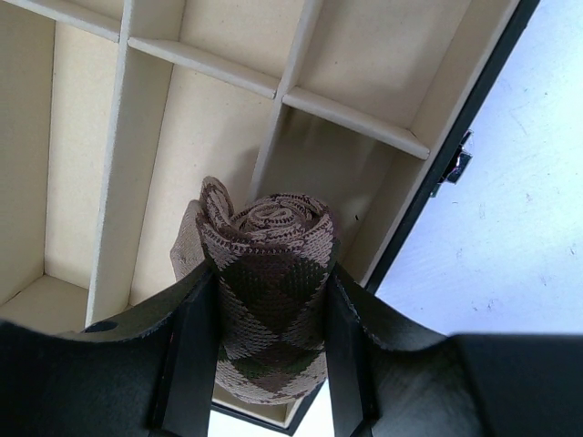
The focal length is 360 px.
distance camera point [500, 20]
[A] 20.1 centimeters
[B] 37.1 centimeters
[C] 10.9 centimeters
C

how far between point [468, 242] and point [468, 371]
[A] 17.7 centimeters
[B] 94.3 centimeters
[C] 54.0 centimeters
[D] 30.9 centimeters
A

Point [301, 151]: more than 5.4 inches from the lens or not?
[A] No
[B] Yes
B

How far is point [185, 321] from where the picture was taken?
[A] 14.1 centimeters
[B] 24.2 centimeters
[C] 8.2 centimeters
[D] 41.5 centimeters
C

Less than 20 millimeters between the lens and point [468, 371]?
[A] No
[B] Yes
A

